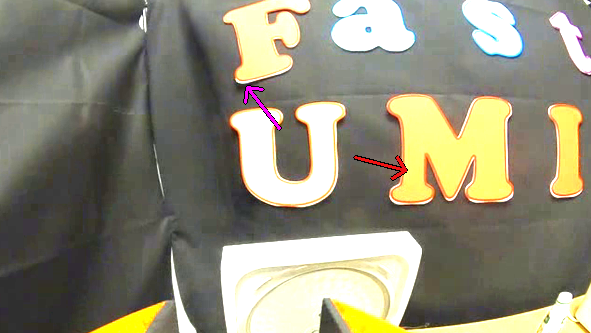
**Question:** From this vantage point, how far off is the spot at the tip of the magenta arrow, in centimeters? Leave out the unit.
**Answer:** 87.5

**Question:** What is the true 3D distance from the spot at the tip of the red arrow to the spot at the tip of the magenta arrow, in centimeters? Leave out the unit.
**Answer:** 53.2

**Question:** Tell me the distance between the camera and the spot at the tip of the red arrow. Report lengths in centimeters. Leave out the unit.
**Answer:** 73.3

